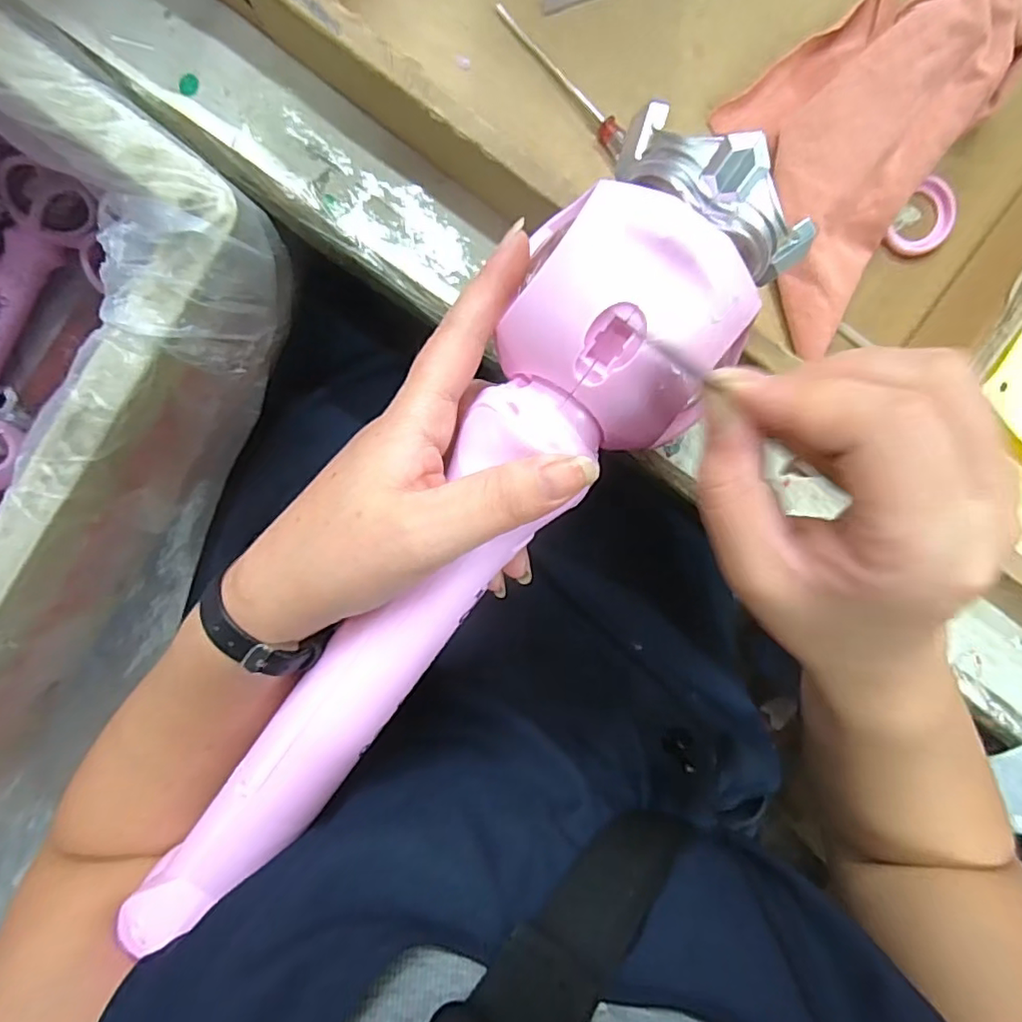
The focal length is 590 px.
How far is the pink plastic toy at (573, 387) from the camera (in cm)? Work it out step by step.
Edge pixels: (688, 135), (154, 952)
True size ~ 34.0 cm
Apparent size = sqrt((688 - 154)**2 + (952 - 135)**2) = 976 px
Depth = focal length * true size / apparent size = 590 * 34.0 / 976 = 20.6 cm
